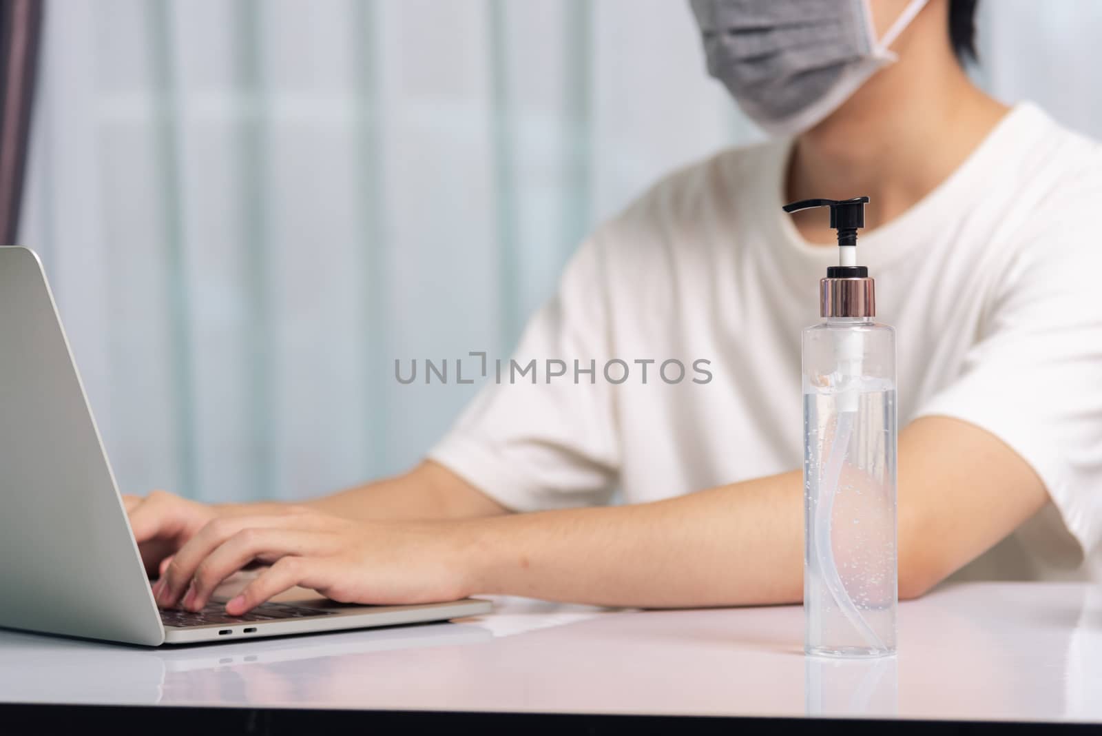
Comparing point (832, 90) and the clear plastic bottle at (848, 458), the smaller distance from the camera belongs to the clear plastic bottle at (848, 458).
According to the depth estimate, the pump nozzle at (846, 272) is 81.8 cm from the camera.
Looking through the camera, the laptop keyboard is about 93.0 cm away.
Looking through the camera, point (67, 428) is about 82.7 cm away.
